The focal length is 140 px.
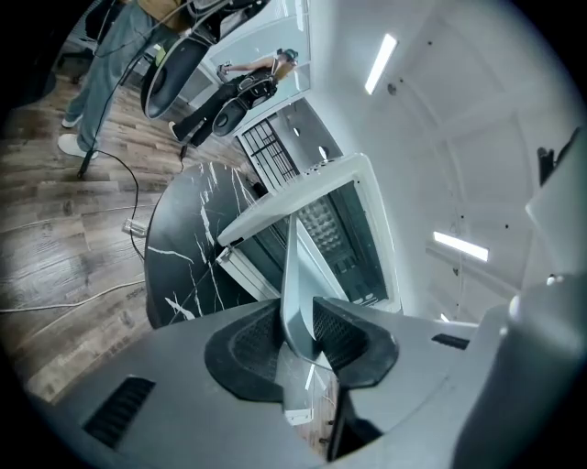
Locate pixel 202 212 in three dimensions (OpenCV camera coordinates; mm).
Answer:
(-171, -36, 223)

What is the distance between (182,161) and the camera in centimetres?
107.8

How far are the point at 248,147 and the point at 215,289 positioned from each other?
398.3 centimetres

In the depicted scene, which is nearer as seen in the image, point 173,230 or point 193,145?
point 173,230

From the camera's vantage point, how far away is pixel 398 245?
10.895 feet

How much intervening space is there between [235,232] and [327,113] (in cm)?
386.7

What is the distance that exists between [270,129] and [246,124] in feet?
2.092

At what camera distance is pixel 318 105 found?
8.601ft

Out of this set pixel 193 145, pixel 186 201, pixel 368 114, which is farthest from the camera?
pixel 368 114

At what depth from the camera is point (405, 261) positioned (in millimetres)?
3414

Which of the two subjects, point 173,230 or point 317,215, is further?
point 317,215

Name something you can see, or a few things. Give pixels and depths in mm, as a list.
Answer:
- oven (368, 211): 189 mm

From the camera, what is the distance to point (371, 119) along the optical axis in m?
2.456

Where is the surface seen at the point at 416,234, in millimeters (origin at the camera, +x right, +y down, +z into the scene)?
(3309, 66, 3102)

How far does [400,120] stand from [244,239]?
12.897ft

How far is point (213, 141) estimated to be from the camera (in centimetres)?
185.5

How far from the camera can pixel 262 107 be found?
8.615ft

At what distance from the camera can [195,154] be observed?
1.327 metres
